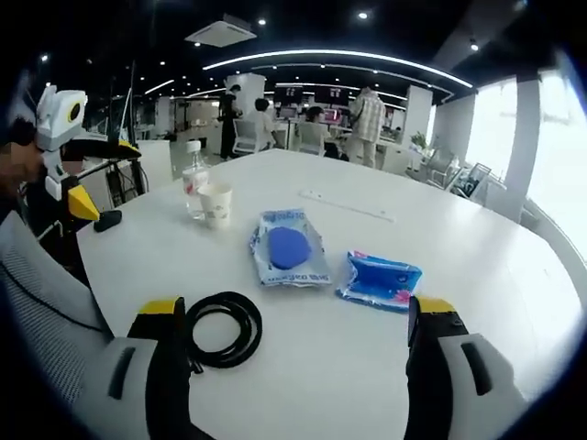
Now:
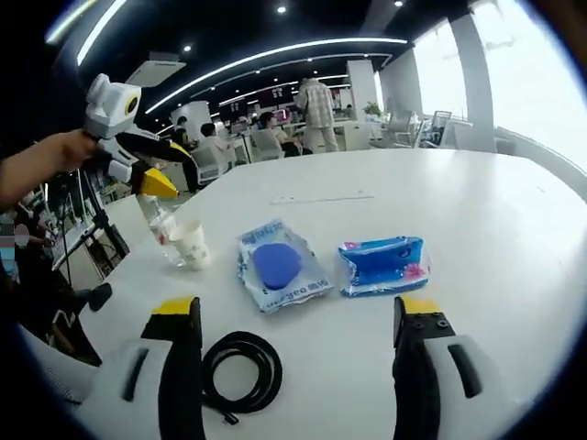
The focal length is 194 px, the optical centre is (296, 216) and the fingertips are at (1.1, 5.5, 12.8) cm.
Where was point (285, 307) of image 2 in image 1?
[284, 285]
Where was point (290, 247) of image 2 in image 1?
[304, 236]
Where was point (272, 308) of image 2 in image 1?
[272, 282]
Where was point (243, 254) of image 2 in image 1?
[260, 228]
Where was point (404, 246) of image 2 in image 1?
[404, 271]
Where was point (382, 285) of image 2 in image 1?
[373, 298]
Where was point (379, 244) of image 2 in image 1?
[383, 261]
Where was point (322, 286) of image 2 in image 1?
[322, 280]
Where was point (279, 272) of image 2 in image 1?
[287, 255]
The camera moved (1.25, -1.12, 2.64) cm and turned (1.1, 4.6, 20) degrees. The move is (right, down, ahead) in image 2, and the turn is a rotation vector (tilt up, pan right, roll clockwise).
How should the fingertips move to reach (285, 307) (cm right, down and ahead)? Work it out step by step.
In image 1: (284, 285)
Lens distortion: too large to triangulate
Depth by eye ≈ 25.0 cm
Right of the camera ≈ -1.5 cm
Down from the camera ≈ 12.8 cm
From the fingertips = (right, down, depth) - fingertips = (-1.5, 12.8, 25.0) - (1.1, 5.5, 12.8) = (-2.6, 7.3, 12.2) cm
Would the fingertips close on that exact spot? no
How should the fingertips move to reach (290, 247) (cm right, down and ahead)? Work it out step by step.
In image 1: (304, 236)
Lens distortion: small
Without the rotation = (304, 236) rotated by (-1.1, -4.6, -20) degrees = (296, 238)
Shift in y = 238 - 247 = -9 px, too small to triangulate
Depth by eye ≈ 34.7 cm
Right of the camera = (x - centre x) * depth / focal length = (290 - 296) * 34.7 / 194 = -1.1 cm
Down from the camera = (y - centre y) * depth / focal length = (247 - 216) * 34.7 / 194 = 5.5 cm
From the fingertips = (right, down, depth) - fingertips = (-1.1, 5.5, 34.7) - (1.1, 5.5, 12.8) = (-2.2, 0.0, 21.9) cm
Would the fingertips close on that exact spot? no
